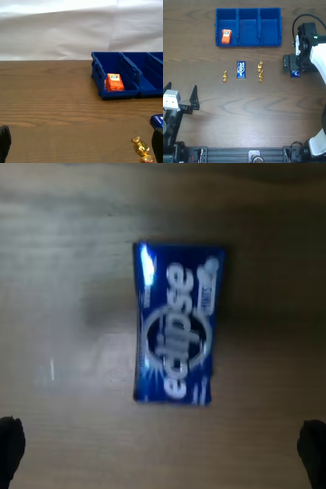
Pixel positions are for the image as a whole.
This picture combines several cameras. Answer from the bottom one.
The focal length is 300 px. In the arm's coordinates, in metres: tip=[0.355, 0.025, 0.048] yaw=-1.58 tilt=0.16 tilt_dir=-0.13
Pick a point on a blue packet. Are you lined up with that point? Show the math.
Blue packet: pixel (177, 325)
Where the gripper would land: (164, 368)
Gap right in the picture ~ 0.005 m
Gap up in the picture ~ 0.021 m
Picture right, in the arm's axes = (cos(yaw), sin(yaw)) = (cos(-1.58), sin(-1.58)) = (-0.009, -1.000)
Picture up, in the arm's axes = (-sin(yaw), cos(yaw)) = (1.000, -0.009)
Move = gap right * picture right + gap up * picture up = 0.005 * (-0.009, -1.000) + 0.021 * (1.000, -0.009) = (0.021, -0.005) m
Goal = tip + move = (0.355, 0.025) + (0.021, -0.005) = (0.376, 0.020) m
Length of the move = sqrt(0.021**2 + (-0.005)**2) = 0.022 m
Lined up (within 0.02 m)? 0.022 >= 0.02, so no
